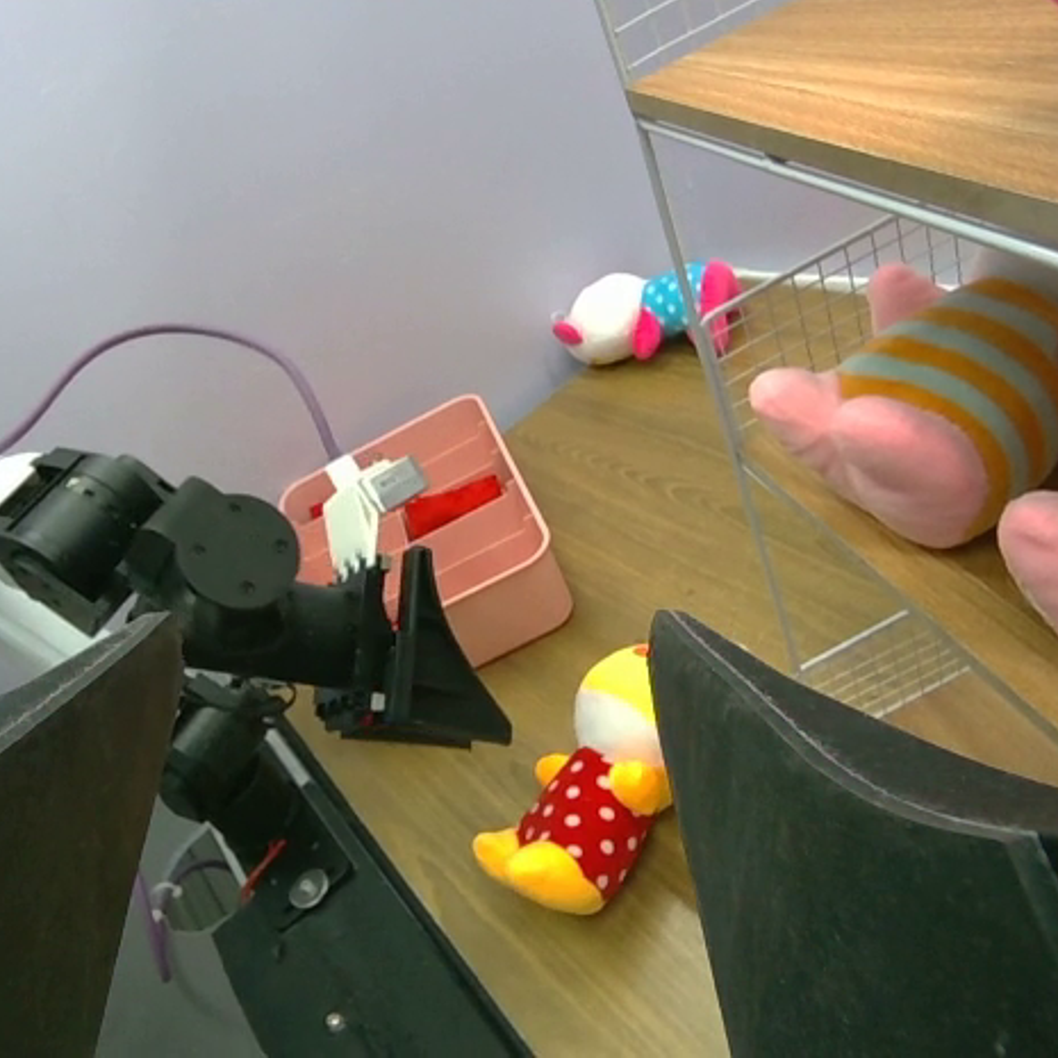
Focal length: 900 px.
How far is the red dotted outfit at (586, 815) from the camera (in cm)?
51.4
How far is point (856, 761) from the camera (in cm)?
8.4
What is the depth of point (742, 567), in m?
0.698
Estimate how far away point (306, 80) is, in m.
0.828
